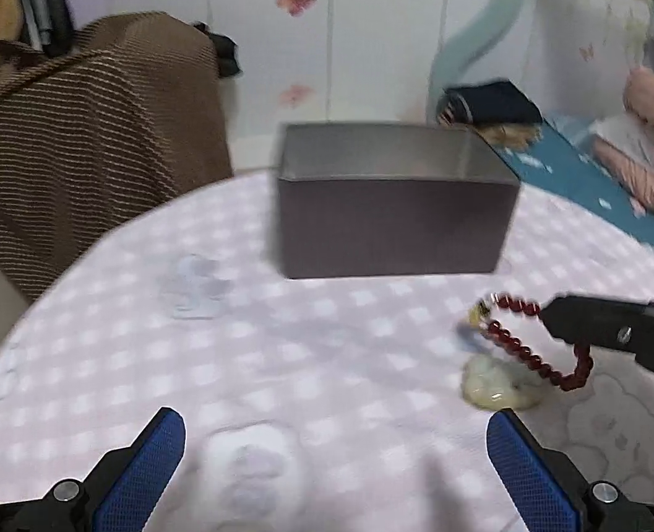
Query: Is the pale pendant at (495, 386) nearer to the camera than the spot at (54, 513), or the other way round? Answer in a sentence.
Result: Of the two, the spot at (54, 513) and the pale pendant at (495, 386), the one nearest the camera is the spot at (54, 513).
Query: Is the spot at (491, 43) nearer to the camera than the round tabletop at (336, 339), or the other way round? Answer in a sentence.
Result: Of the two, the round tabletop at (336, 339) and the spot at (491, 43), the one nearest the camera is the round tabletop at (336, 339).
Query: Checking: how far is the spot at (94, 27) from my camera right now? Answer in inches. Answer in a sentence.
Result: The estimated depth of the spot at (94, 27) from the camera is 32.6 in.
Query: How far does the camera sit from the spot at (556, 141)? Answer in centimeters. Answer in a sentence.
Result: The spot at (556, 141) appears at a camera distance of 124.1 cm.
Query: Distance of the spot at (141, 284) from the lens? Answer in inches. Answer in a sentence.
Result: Relative to the camera, the spot at (141, 284) sits at a depth of 9.3 in.
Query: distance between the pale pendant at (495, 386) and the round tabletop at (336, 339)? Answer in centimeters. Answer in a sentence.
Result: Between the pale pendant at (495, 386) and the round tabletop at (336, 339), the distance is 8.6 cm.
